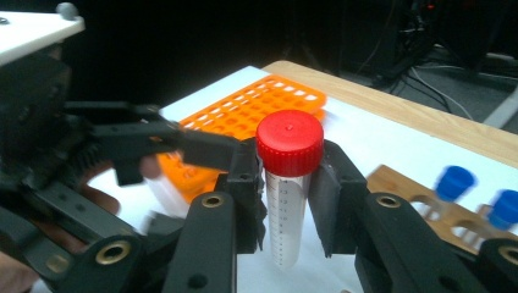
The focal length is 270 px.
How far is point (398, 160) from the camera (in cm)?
33.4
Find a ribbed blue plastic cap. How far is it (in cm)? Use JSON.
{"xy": [502, 216], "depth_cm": 14.4}
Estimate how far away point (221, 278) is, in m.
0.046
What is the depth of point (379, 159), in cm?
33.9
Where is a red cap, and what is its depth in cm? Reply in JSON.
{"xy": [290, 131], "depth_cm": 7.7}
